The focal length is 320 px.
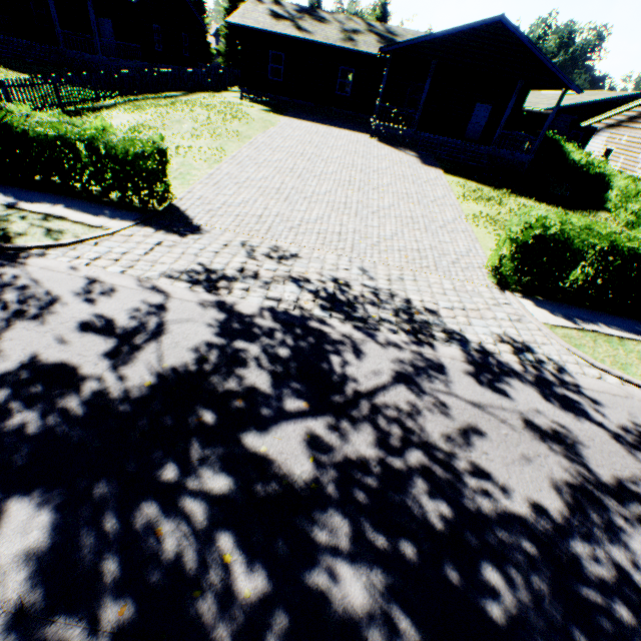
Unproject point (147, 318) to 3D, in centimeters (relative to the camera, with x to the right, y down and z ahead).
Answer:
(-297, -3, 552)

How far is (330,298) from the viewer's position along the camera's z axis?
6.94 m

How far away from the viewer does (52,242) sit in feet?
22.1

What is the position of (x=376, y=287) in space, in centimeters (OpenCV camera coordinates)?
(133, -78, 770)

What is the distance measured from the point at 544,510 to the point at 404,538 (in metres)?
1.97

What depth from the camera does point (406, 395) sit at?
5156 mm

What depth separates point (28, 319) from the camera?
198 inches

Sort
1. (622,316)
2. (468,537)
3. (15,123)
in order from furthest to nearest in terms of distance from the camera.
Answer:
(622,316)
(15,123)
(468,537)

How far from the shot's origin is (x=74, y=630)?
8.35 feet

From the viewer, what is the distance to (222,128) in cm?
1611

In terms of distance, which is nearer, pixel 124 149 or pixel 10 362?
pixel 10 362

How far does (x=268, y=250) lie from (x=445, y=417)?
5752 millimetres

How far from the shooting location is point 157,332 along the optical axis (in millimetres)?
5309

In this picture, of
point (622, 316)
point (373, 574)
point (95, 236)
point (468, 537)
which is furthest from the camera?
point (622, 316)

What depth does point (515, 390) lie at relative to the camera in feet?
18.7

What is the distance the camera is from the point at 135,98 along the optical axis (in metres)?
18.6

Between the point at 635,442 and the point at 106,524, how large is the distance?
7.52 meters

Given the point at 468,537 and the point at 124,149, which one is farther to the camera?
the point at 124,149

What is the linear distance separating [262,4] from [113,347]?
3003 cm

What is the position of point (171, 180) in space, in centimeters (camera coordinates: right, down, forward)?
(-523, -491, 1127)

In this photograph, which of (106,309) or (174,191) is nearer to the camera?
(106,309)

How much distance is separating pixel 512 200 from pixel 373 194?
7866mm

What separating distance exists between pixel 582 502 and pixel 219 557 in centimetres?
454
